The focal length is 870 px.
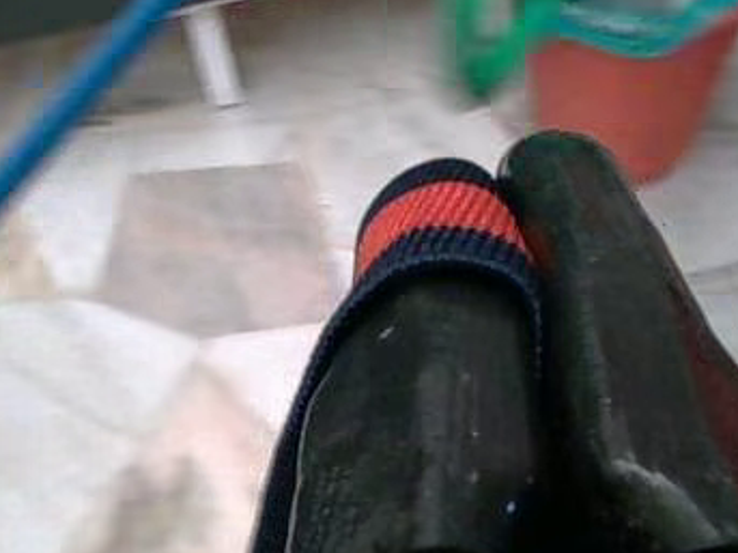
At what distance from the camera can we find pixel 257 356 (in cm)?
93.2

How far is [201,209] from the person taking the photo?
1.062 metres

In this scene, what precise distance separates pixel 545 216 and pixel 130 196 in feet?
3.474

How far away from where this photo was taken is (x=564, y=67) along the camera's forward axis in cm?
89.6

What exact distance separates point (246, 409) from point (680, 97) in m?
0.554

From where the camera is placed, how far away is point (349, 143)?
1.109 m

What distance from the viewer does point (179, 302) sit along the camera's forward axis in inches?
38.62

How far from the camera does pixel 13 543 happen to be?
83.2cm

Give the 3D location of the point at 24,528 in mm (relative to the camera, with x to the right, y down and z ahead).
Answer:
(-327, 239, 841)

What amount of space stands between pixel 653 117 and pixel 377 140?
0.351 m

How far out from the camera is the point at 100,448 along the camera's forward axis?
0.883m

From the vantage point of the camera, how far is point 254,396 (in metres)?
0.902

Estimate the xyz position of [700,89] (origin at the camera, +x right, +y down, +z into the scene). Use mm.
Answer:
(351, -198, 902)

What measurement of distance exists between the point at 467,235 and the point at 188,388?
0.875m

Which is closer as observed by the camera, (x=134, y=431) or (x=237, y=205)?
(x=134, y=431)

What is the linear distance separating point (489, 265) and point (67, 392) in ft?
3.030

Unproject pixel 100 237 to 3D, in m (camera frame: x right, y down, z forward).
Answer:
(-0.321, -0.047, 1.050)

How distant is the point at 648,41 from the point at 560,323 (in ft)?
2.643

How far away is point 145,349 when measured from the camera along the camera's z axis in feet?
3.109
